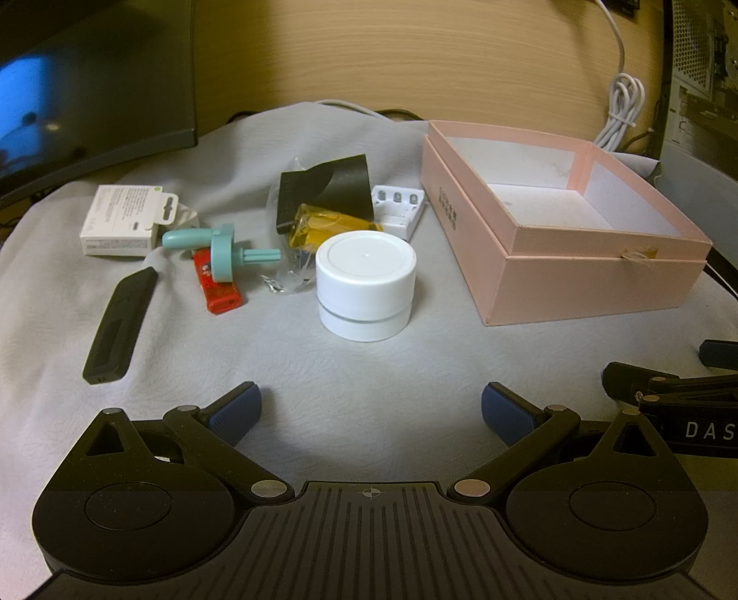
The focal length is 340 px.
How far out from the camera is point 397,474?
125 millimetres

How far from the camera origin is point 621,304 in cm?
19.0

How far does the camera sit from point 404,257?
0.179 metres

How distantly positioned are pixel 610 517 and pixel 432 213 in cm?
27.4

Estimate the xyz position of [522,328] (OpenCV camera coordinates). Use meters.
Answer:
(0.088, 0.012, 0.189)

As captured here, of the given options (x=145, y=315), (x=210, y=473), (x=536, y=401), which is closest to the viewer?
(x=210, y=473)

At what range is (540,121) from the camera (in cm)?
37.0

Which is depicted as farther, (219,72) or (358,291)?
(219,72)

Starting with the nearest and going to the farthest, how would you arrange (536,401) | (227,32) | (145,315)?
(536,401) < (145,315) < (227,32)

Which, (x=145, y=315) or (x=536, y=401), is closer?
(x=536, y=401)

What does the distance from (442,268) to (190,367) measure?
0.554 feet

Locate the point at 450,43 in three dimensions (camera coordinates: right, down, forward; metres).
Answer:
(0.094, -0.316, 0.314)

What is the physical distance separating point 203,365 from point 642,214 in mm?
364

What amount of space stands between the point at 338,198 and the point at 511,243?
116mm

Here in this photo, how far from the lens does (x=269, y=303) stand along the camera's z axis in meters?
0.202

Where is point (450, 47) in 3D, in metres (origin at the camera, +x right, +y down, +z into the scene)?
(0.094, -0.311, 0.318)

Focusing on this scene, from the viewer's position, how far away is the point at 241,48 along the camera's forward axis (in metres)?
0.305

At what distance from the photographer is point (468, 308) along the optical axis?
202 millimetres

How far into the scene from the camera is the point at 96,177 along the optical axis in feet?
0.860

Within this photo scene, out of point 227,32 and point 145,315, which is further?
point 227,32

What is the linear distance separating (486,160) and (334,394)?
0.923ft

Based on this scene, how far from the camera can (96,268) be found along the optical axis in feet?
0.701

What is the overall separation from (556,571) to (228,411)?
0.105 meters
